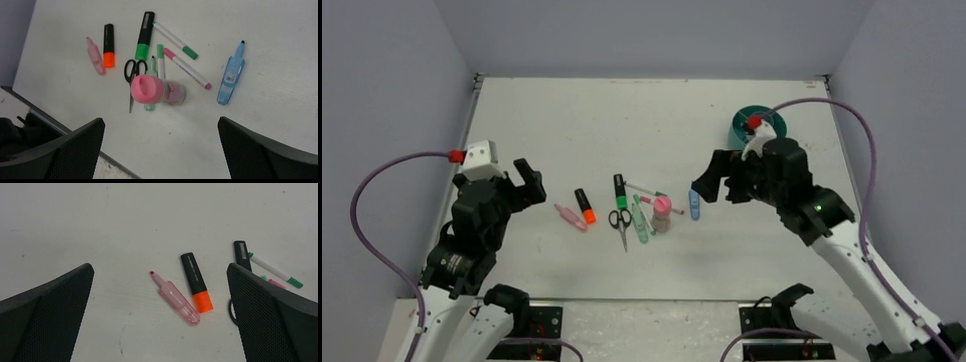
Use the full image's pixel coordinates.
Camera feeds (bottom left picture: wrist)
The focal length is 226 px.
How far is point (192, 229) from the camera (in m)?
0.434
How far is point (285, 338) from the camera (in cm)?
7.8
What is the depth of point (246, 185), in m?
0.503
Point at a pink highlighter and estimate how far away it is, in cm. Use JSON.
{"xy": [175, 297], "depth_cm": 36.7}
